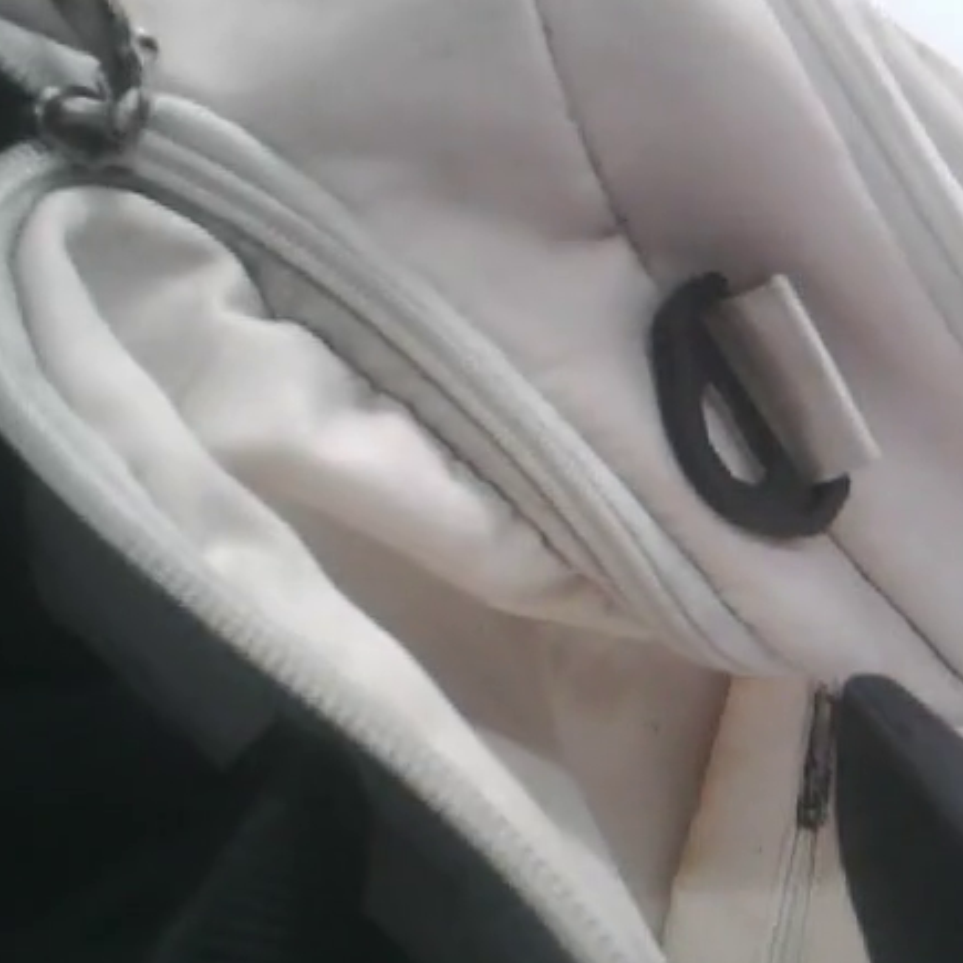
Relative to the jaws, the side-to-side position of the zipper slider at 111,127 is 6.2 cm left.
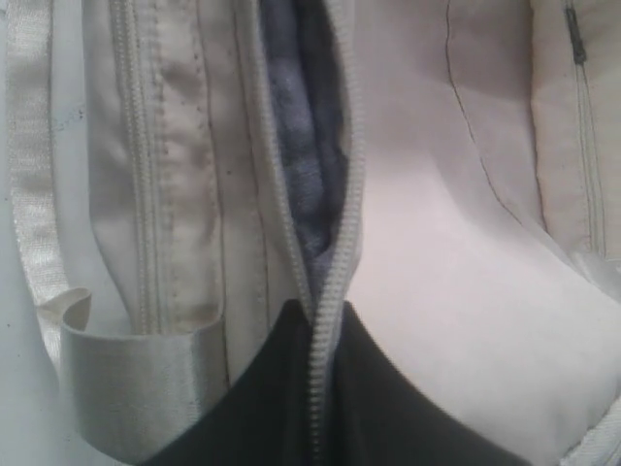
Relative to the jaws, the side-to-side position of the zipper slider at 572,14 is 18.0 cm right.
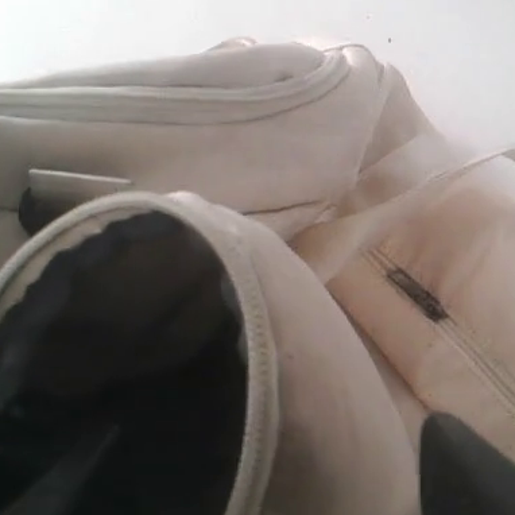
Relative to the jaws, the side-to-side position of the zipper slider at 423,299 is 8.7 cm right.
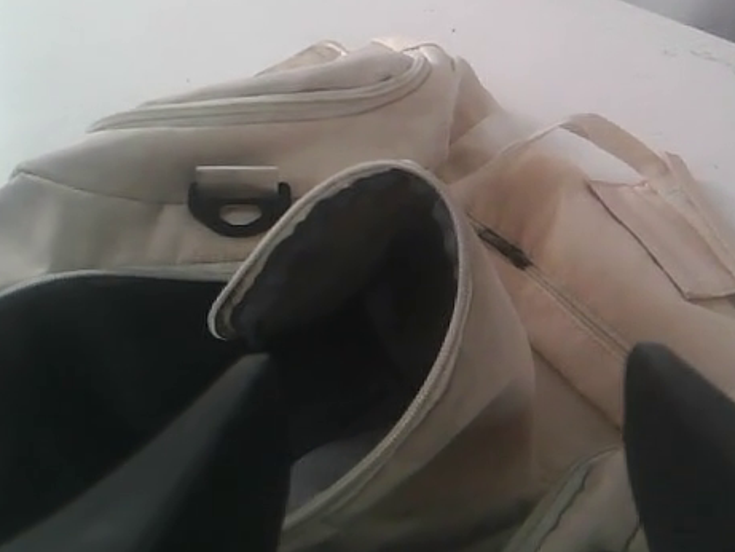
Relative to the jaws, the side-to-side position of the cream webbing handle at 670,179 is 16.0 cm right.
